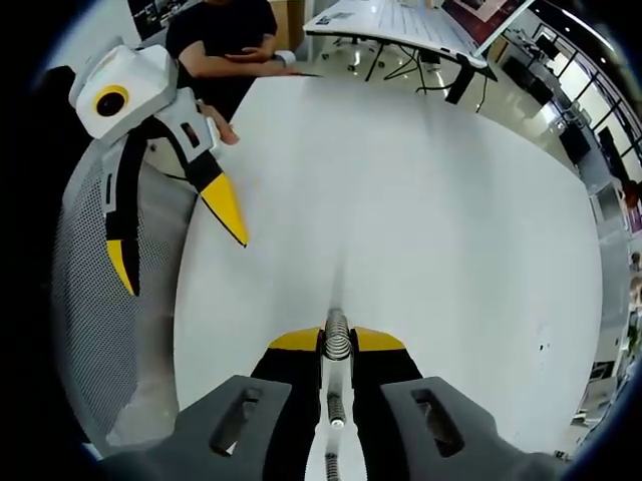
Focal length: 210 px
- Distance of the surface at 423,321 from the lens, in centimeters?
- 21.3 cm
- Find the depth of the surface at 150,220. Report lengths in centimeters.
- 19.4 cm
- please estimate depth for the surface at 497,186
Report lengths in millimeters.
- 276 mm
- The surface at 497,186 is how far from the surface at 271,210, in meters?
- 0.362 m
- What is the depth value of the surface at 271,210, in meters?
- 0.244 m
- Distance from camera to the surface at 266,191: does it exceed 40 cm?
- nope
